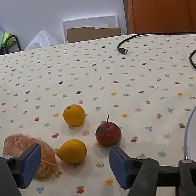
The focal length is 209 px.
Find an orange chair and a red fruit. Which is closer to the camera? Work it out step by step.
Orange chair: at (188, 3), depth ≈ 53.2 cm
Red fruit: at (107, 134), depth ≈ 20.0 cm
Compare the depths: 20.0 < 53.2
Closer: red fruit
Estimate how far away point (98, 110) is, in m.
0.259
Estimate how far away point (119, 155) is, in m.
0.107
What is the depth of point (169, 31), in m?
0.516
